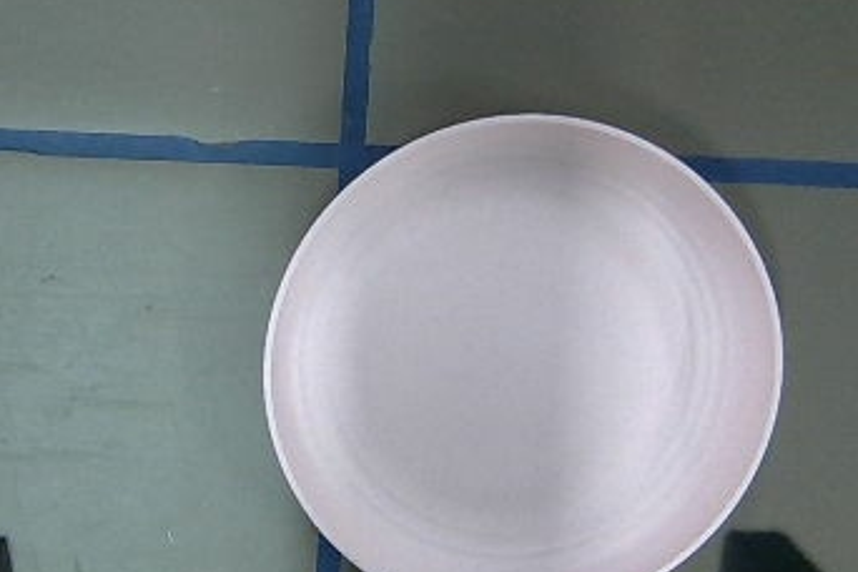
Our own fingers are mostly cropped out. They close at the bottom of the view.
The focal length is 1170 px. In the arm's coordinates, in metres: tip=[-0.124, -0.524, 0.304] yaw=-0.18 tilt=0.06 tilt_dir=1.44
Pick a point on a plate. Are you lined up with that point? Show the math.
Plate: pixel (525, 367)
Going straight down, the gripper lands at: (329, 269)
Offset right in the image ≈ 0.078 m
Offset up in the image ≈ -0.044 m
Image right, in the arm's axes = (cos(yaw), sin(yaw)) = (cos(-0.18), sin(-0.18)) = (0.984, -0.179)
Image up, in the arm's axes = (-sin(yaw), cos(yaw)) = (0.179, 0.984)
Move = offset right · image right + offset up · image up = 0.078 · (0.984, -0.179) + (-0.044) · (0.179, 0.984) = (0.069, -0.057) m
Goal = tip + move = (-0.124, -0.524) + (0.069, -0.057) = (-0.055, -0.581) m
Distance to move = √(0.069² + (-0.057)²) = 0.089 m
Lined up (within 0.02 m)? 0.089 ≥ 0.02, so no
